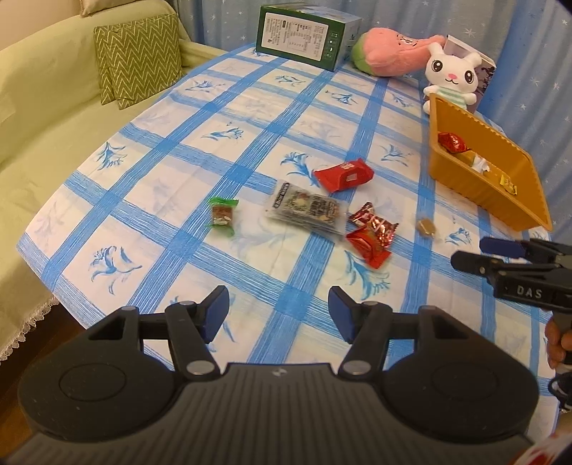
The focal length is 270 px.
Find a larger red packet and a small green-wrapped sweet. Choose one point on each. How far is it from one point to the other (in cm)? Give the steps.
Larger red packet: pixel (348, 175), depth ~ 30.4 cm
Small green-wrapped sweet: pixel (221, 207), depth ~ 26.7 cm
Difference in the image plane ~ 14.7 cm
Depth difference = 30.4 - 26.7 = 3.7 cm
Total distance = sqrt(difference in the image plane**2 + depth difference**2) = sqrt(14.7**2 + 3.7**2) = 15.2 cm
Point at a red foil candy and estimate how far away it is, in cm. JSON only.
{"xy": [449, 141], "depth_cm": 39.1}
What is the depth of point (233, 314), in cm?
22.1
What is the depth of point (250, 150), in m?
0.341
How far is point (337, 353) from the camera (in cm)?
21.1
